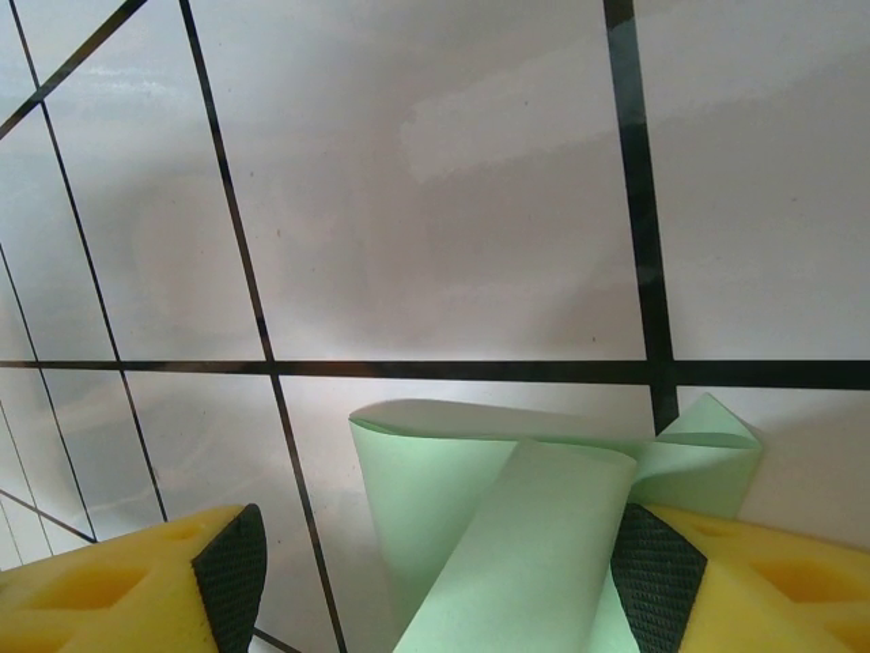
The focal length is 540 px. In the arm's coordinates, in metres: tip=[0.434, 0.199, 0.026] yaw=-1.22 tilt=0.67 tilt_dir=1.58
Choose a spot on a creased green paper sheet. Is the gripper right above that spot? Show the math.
Creased green paper sheet: at (496, 504)
Where the gripper would land: (461, 517)
Gap right in the picture ≈ 0.005 m
Gap up in the picture ≈ 0.003 m
Picture right, in the arm's axes = (cos(yaw), sin(yaw)) = (cos(-1.22), sin(-1.22)) = (0.344, -0.939)
Picture up, in the arm's axes = (-sin(yaw), cos(yaw)) = (0.939, 0.344)
Move = gap right × picture right + gap up × picture up = 0.005 × (0.344, -0.939) + 0.003 × (0.939, 0.344) = (0.005, -0.004) m
New position = tip + move = (0.434, 0.199) + (0.005, -0.004) = (0.439, 0.195) m
Length of the move = √(0.005² + (-0.004)²) = 0.006 m
Lined up (within 0.02 m)? 0.006 < 0.02, so yes
